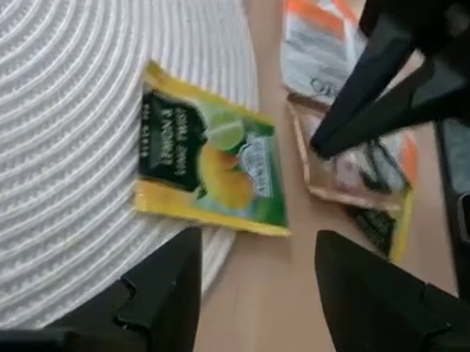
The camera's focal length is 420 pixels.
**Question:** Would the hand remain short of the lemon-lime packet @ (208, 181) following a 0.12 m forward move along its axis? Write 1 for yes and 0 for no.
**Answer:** 0

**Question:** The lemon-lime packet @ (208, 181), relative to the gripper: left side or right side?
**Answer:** Left, I think.

